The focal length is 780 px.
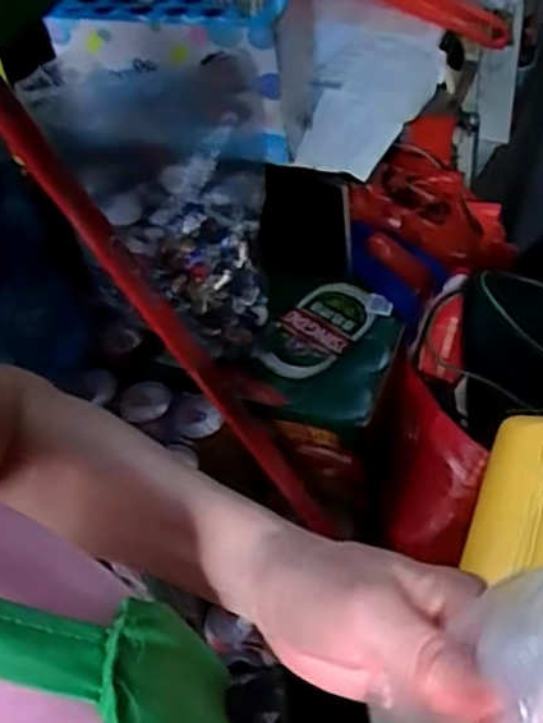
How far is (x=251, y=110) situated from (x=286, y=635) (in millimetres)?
574

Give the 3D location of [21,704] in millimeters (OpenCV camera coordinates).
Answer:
(-67, 91, 220)

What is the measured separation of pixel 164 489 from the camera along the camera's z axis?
36.3 centimetres

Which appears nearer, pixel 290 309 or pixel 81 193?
pixel 81 193

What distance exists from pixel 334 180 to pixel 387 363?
7.96 inches

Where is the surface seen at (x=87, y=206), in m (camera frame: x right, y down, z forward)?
(-0.124, -0.105, 0.523)

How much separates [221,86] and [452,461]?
432mm

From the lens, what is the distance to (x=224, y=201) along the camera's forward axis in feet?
2.560

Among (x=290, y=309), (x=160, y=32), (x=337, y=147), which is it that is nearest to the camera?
(x=160, y=32)

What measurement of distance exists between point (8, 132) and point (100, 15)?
0.313m

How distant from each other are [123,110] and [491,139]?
138.6 centimetres

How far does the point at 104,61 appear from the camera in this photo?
739mm

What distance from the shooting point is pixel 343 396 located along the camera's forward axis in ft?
2.654

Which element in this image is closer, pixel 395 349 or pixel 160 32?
pixel 160 32

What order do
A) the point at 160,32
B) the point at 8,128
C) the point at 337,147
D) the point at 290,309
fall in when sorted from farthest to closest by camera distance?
the point at 290,309, the point at 337,147, the point at 160,32, the point at 8,128

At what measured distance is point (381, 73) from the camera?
0.889m

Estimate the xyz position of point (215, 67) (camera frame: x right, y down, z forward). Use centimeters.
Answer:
(-5.4, -28.2, 72.6)

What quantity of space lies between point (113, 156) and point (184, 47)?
0.491 ft

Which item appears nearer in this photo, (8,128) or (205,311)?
(8,128)

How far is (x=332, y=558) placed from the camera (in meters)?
0.288

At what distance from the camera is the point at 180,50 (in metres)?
0.727

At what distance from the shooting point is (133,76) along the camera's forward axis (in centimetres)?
74.8

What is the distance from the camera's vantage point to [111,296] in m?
0.836
